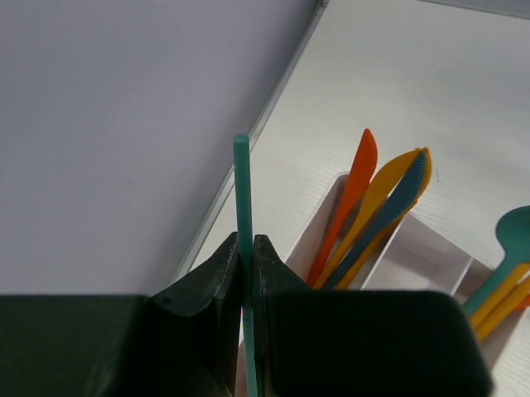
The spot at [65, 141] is 17.8 cm above the work surface.
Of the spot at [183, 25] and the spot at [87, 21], the spot at [87, 21] is higher.
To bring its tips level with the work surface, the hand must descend 19.3 cm.
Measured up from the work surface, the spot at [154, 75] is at 14.1 cm.
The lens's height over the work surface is 33.4 cm.
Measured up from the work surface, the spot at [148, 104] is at 13.2 cm.
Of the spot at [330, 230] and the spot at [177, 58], the spot at [177, 58] is higher.
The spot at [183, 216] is 0.0 cm above the work surface.
